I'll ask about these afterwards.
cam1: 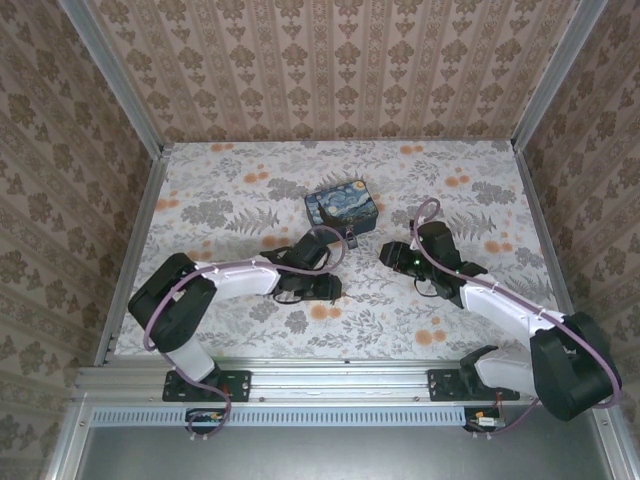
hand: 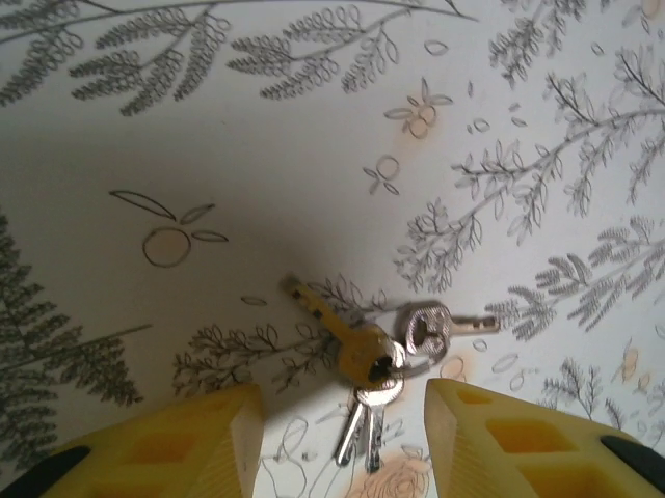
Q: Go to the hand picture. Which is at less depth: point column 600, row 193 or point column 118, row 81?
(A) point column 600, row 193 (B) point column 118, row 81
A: (B)
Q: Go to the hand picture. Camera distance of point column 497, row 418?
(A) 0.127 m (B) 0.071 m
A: (B)
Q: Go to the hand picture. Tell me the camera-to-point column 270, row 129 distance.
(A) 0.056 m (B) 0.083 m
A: (B)
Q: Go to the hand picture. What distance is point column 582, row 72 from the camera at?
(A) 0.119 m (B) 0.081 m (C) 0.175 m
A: (A)
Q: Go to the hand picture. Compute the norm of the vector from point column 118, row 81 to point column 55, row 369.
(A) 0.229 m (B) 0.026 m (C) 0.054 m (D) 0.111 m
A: (C)
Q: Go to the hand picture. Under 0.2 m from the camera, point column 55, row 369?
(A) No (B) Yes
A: (B)
